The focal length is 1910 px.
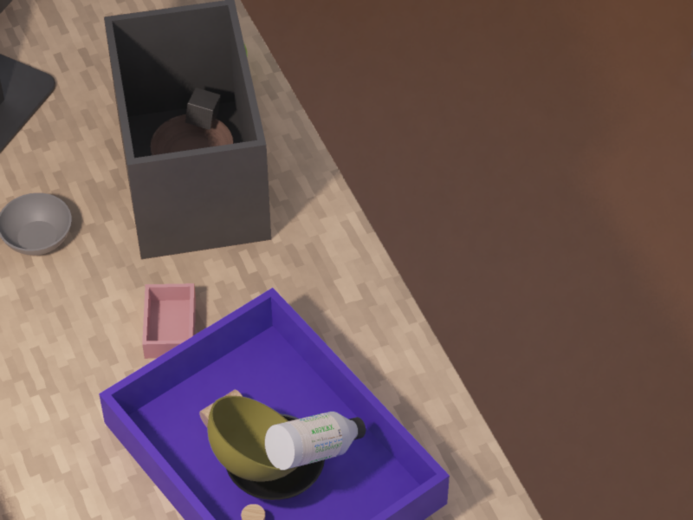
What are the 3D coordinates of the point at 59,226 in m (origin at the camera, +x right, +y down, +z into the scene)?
(-0.438, -0.051, 2.919)

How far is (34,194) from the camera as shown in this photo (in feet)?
9.571

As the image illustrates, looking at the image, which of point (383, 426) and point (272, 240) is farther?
point (272, 240)

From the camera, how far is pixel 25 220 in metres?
2.928

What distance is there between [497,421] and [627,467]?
0.255 metres

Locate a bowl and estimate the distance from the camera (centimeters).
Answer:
[243, 437], 265.6 centimeters

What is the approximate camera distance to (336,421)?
258.4 cm

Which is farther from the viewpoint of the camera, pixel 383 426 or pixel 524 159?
pixel 524 159

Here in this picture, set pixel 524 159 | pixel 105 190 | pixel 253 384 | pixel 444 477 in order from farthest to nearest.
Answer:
pixel 524 159 > pixel 105 190 > pixel 253 384 > pixel 444 477

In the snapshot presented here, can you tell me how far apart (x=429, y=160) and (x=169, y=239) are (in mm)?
1209

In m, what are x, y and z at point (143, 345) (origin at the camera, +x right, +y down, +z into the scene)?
(-0.292, 0.123, 2.754)

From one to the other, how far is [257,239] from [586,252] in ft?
3.641

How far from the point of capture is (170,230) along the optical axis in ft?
9.352

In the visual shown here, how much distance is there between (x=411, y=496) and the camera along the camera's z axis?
2.553 metres

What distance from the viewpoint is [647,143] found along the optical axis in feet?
13.145

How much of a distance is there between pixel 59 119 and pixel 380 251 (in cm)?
57.9

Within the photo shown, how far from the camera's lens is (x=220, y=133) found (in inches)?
118.91

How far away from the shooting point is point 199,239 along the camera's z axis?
2880 millimetres

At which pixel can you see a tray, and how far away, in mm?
(167,317), 2821 mm
